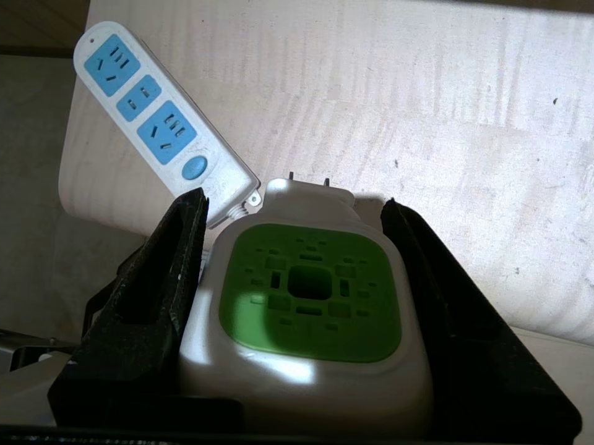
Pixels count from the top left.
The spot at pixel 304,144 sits 29.7 cm from the camera.
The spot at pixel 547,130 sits 27.5 cm from the camera.
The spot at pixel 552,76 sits 27.5 cm from the camera.
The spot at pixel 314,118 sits 29.7 cm from the camera.
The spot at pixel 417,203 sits 28.6 cm from the camera.
